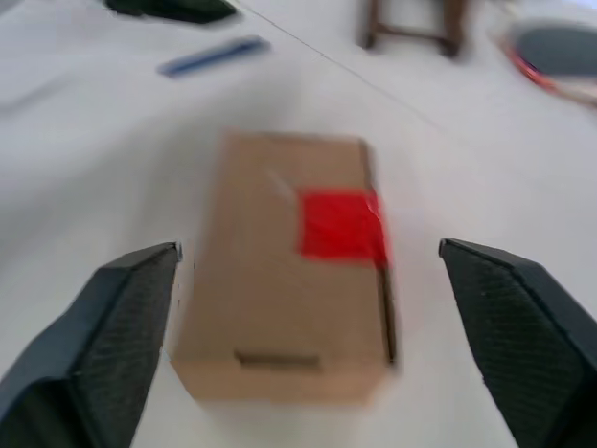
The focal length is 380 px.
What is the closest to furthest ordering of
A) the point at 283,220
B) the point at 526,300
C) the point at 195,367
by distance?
the point at 526,300
the point at 195,367
the point at 283,220

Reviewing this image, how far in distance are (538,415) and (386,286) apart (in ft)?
0.335

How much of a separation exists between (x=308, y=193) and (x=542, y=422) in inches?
5.93

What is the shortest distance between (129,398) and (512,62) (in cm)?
49.4

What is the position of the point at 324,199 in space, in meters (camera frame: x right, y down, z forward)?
(0.013, -0.013, 0.199)

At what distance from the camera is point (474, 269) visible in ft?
0.285

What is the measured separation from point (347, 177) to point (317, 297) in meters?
0.078

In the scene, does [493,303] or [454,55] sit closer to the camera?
[493,303]

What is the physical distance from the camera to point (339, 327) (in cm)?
15.3

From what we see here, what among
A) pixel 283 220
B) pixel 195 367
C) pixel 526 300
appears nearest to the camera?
pixel 526 300

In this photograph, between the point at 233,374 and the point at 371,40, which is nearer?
the point at 233,374

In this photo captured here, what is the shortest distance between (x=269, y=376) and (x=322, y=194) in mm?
94

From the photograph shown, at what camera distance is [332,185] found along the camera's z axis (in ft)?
0.676

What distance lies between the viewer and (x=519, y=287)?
70 millimetres

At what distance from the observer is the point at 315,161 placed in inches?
8.61

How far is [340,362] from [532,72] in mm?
403

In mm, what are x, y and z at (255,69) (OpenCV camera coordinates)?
(-44, -158, 384)

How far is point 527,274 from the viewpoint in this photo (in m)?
0.072

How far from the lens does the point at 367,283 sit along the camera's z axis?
0.544 feet

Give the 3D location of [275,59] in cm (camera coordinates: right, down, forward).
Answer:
(-2.5, -17.4, 39.8)

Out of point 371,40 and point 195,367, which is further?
point 371,40

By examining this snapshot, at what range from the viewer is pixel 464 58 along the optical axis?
0.421m

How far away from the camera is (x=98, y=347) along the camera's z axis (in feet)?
0.191
